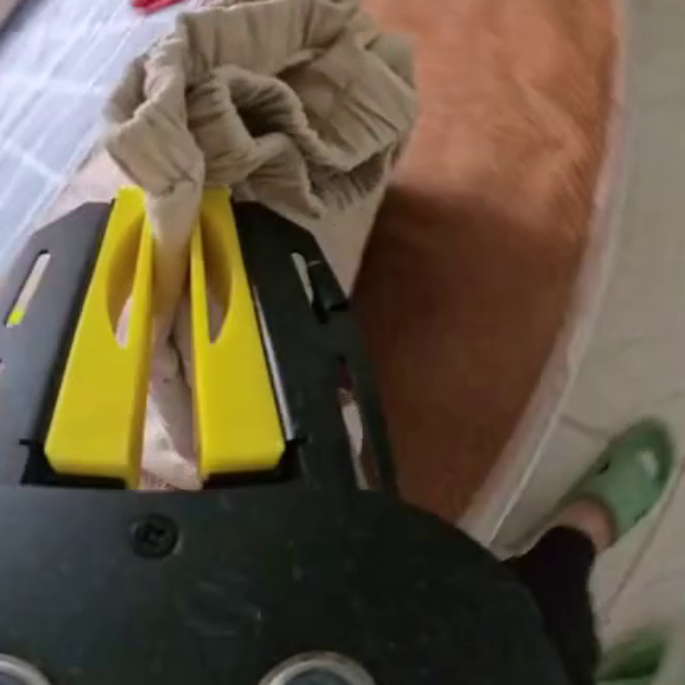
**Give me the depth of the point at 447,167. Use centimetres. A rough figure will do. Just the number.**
35

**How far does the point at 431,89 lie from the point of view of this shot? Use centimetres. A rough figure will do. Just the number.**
38

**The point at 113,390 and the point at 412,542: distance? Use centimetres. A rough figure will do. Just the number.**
5

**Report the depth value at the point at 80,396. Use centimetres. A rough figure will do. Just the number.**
6

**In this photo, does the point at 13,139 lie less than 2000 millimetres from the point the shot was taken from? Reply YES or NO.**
YES

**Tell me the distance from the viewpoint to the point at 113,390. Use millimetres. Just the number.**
67

